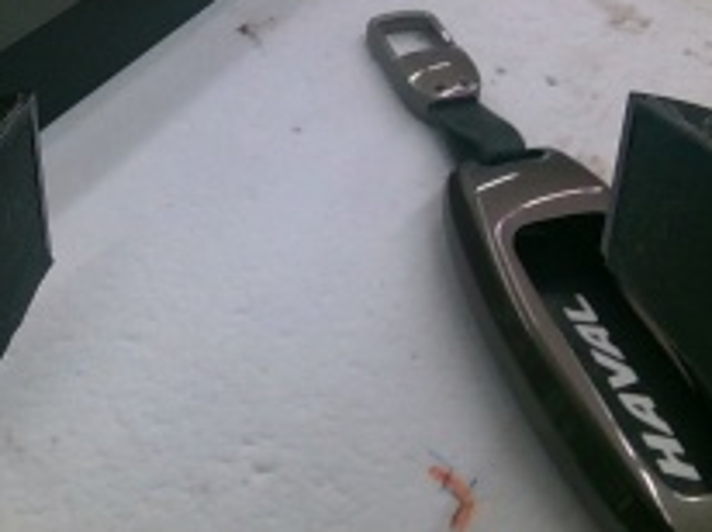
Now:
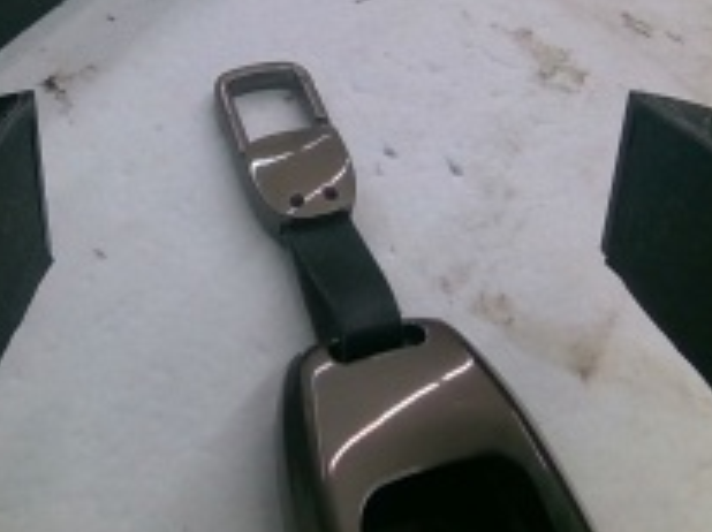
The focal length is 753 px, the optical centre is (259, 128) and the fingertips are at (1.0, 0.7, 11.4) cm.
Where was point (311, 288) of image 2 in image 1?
[458, 139]
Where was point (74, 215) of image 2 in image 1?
[275, 108]
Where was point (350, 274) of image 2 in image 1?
[485, 127]
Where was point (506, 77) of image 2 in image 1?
[586, 24]
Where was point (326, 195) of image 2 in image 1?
[461, 84]
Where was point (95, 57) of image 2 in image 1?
[273, 13]
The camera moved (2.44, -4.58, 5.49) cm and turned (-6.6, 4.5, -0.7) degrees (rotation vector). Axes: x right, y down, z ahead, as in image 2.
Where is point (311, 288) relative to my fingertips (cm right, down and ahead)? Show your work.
Match in image 1: (458, 139)
Lens distortion: small
With the camera's turn undone = (458, 139) rotated by (6.6, -4.5, 0.7) degrees = (397, 55)
Parallax in y = 55 − 288 = -233 px
Pixels from centre = 55 − 128 = -73 px
Depth = (focal length × move down − pixels from centre × move ahead) ÷ parallax = (753 × (-4.58) − (-73) × 5.49) ÷ (-233) = (-3448.74 − (-400.77)) ÷ (-233) = -3047.97 ÷ (-233) = 13.1 cm
Right of the camera = (x − centre x) × depth ÷ focal length = (311 − 259) × 13.1 ÷ 753 = 0.9 cm
Down from the camera = (y − centre y) × depth ÷ focal length = (288 − 128) × 13.1 ÷ 753 = 2.8 cm
From the fingertips = (right, down, depth) − fingertips = (0.9, 2.8, 13.1) − (1.0, 0.7, 11.4) = (-0.1, 2.1, 1.7) cm
Is that point where the fingertips would close? no
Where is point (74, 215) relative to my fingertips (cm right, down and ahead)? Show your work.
Match in image 1: (275, 108)
Lens distortion: small
With the camera's turn undone = (275, 108) rotated by (6.6, -4.5, 0.7) degrees = (216, 20)
Parallax in y = 20 − 215 = -195 px
Pixels from centre = 20 − 128 = -108 px
Depth = (focal length × move down − pixels from centre × move ahead) ÷ parallax = (753 × (-4.58) − (-108) × 5.49) ÷ (-195) = (-3448.74 − (-592.92)) ÷ (-195) = -2855.82 ÷ (-195) = 14.6 cm
Right of the camera = (x − centre x) × depth ÷ focal length = (74 − 259) × 14.6 ÷ 753 = -3.6 cm
Down from the camera = (y − centre y) × depth ÷ focal length = (215 − 128) × 14.6 ÷ 753 = 1.7 cm
From the fingertips = (right, down, depth) − fingertips = (-3.6, 1.7, 14.6) − (1.0, 0.7, 11.4) = (-4.6, 1.0, 3.2) cm
Is that point where the fingertips would close? no
